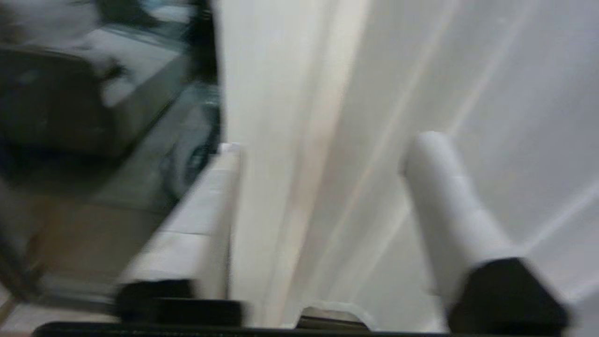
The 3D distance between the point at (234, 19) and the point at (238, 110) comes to 5 in.
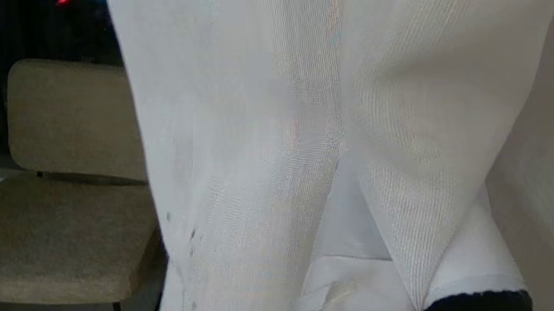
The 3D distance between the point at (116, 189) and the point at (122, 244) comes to 13 in.
